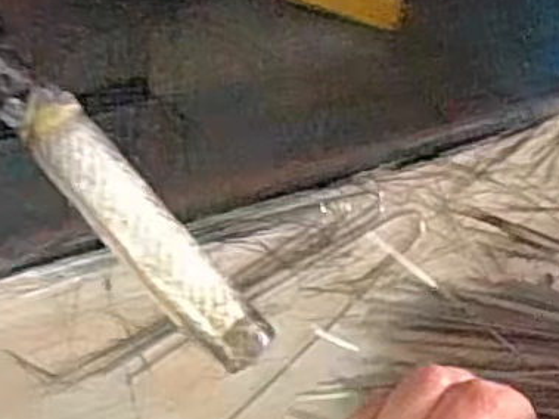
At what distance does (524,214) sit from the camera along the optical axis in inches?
13.94

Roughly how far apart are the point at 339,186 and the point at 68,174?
0.512ft

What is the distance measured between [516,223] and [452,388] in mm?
94

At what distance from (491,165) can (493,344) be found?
7.6cm

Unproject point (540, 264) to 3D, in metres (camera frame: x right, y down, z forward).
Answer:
(0.108, 0.023, 0.350)

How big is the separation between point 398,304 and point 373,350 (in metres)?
0.021

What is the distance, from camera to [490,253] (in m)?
0.354

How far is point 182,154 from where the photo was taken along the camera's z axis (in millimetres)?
373

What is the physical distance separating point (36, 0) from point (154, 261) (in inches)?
6.13

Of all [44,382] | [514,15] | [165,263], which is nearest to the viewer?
[165,263]

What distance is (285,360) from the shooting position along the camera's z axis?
36.1cm

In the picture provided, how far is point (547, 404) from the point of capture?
333 mm

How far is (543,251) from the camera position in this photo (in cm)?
35.1

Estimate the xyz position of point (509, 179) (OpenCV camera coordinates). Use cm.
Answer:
(9.7, -1.3, 35.8)

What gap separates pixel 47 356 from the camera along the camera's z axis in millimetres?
377

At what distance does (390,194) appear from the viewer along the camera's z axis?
0.364 m

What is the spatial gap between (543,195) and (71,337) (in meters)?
0.207

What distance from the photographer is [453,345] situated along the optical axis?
1.135ft

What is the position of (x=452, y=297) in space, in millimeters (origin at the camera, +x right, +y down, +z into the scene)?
(70, 36, 347)

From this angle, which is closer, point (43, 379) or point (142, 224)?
point (142, 224)

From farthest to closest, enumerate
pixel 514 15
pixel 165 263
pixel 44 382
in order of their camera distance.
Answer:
pixel 44 382, pixel 514 15, pixel 165 263

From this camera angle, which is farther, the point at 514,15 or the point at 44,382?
the point at 44,382
